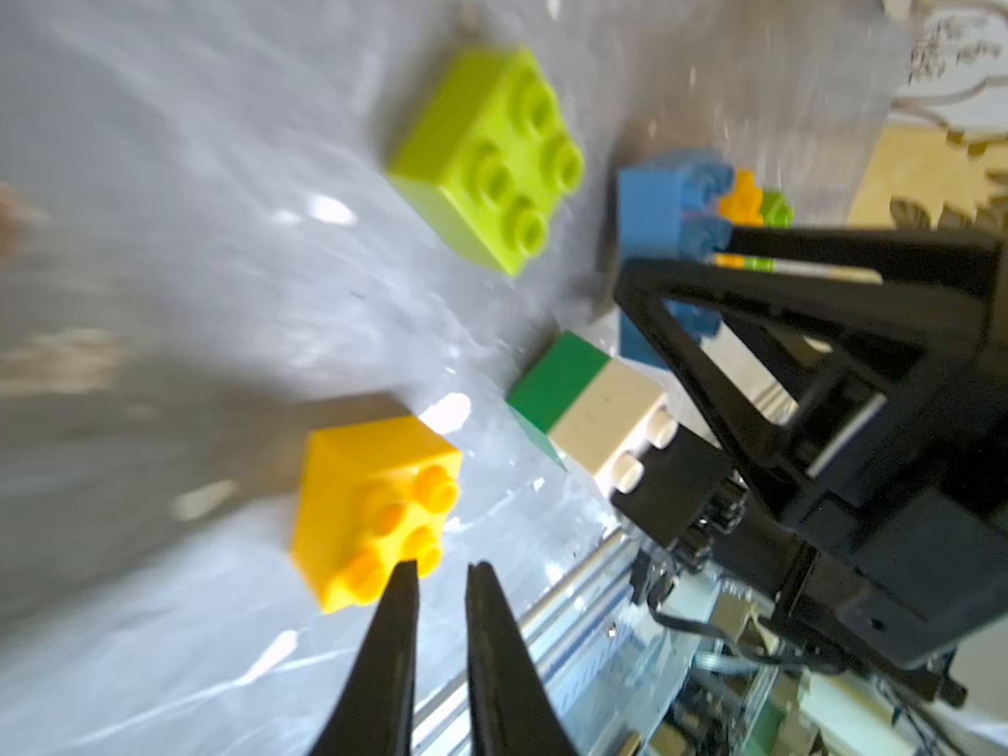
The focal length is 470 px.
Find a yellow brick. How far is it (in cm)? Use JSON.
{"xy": [379, 471], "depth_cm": 9.9}
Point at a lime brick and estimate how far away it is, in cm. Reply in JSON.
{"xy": [486, 165], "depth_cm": 8.8}
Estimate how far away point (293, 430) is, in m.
0.10
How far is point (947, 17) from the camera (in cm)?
44.8
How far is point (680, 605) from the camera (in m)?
0.39
